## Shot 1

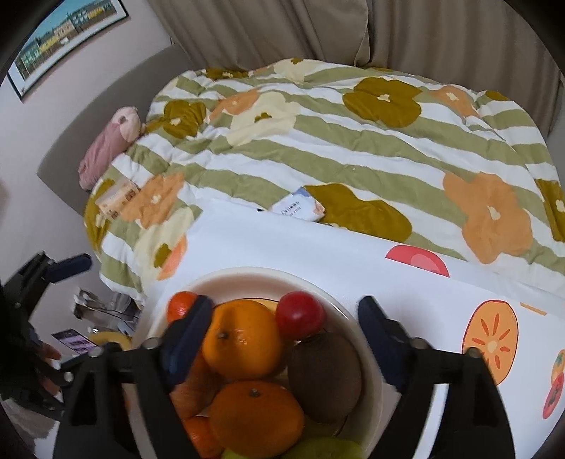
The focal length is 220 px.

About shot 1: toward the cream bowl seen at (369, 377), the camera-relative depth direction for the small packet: closer
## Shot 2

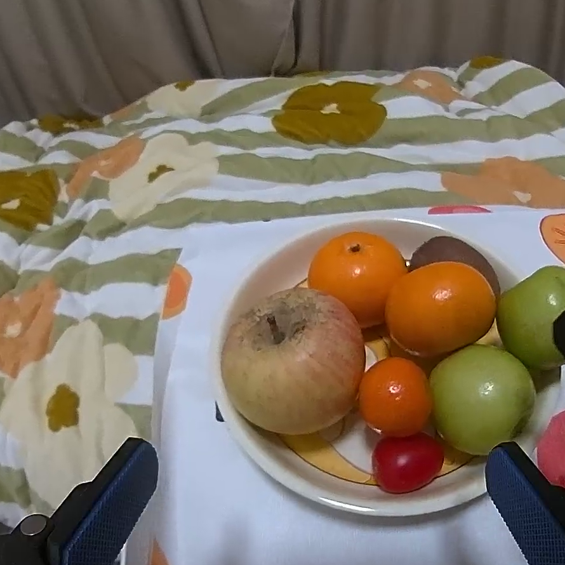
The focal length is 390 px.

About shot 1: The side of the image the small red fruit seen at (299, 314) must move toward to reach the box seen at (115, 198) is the left.
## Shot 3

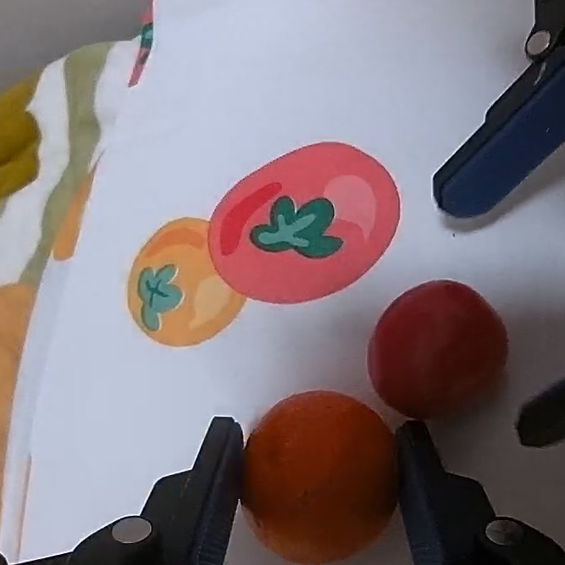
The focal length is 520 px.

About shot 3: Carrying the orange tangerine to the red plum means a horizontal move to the right in the frame.
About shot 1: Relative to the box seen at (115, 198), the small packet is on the right in the image.
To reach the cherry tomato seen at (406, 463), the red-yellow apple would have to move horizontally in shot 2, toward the right.
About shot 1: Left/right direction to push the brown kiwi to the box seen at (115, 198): left.
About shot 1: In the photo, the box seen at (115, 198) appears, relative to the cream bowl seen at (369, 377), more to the left.
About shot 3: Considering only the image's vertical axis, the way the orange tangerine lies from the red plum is down.
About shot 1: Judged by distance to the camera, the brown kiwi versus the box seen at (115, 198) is closer.
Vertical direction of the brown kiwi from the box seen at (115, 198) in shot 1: down
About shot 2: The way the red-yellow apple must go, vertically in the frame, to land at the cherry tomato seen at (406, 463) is down.
